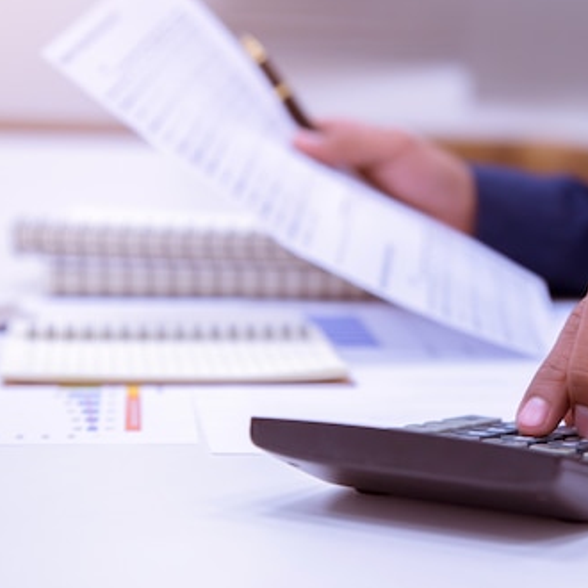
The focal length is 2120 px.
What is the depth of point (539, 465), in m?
0.730
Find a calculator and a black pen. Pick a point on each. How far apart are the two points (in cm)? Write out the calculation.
Calculator: at (492, 465), depth: about 73.6 cm
Black pen: at (275, 81), depth: about 118.1 cm
Offset across the image: about 19.6 cm
Depth offset = 118.1 - 73.6 = 44.5 cm
Straight-line distance = sqrt(offset across the image^2 + depth offset^2) = sqrt(19.6^2 + 44.5^2) = 48.6 cm
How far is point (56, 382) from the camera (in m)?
0.942
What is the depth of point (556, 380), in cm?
81.2
